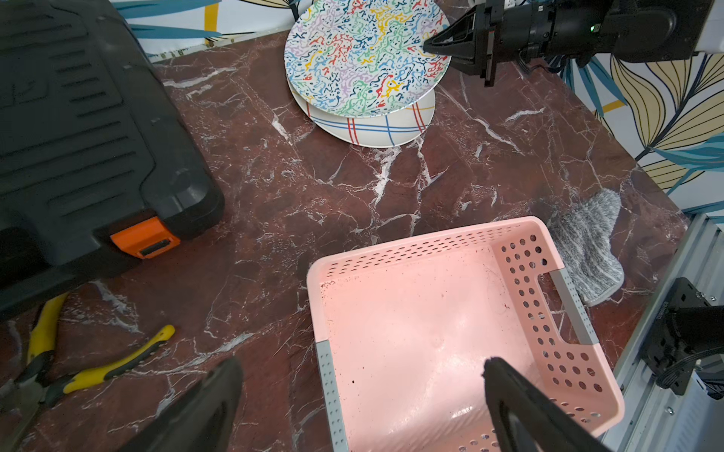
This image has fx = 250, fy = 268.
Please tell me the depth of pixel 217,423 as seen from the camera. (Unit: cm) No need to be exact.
That's 8 cm.
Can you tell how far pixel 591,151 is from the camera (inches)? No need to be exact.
Estimated at 21 in.
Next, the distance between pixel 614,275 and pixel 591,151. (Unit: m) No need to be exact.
About 0.30 m, straight-line.
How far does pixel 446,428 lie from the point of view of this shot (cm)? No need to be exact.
Close to 29 cm.
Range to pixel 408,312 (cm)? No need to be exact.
The depth is 32 cm.
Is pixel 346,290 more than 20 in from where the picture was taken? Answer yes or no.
No.
